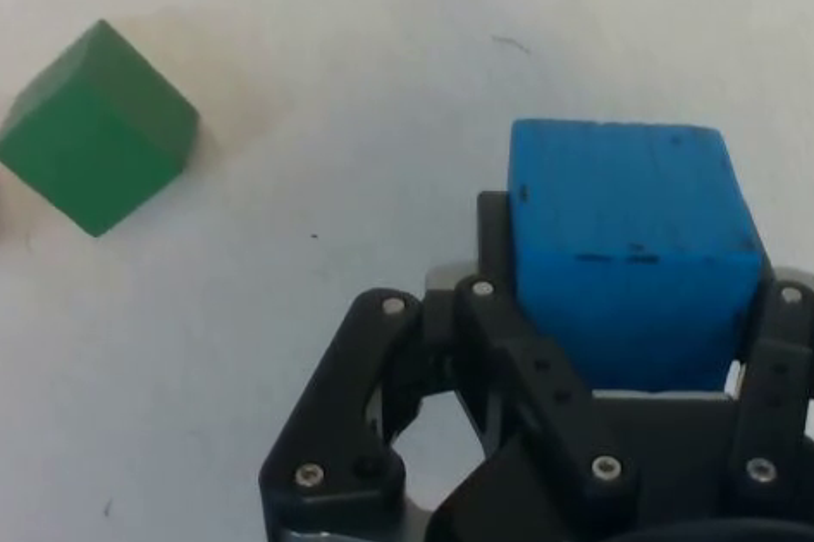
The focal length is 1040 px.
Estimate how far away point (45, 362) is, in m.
0.511
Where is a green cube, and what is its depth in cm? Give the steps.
Location: (97, 135)
Opposite edges: (40, 192), (159, 73)
Span in pixels = √((159 - 40)² + (192 - 73)²) = 168 px
Actual span ≈ 6.7 cm
Depth = focal length × actual span / span in pixels = 1040 × 6.7 / 168 = 41.5 cm
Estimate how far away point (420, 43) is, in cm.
42.2
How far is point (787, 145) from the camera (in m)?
0.466
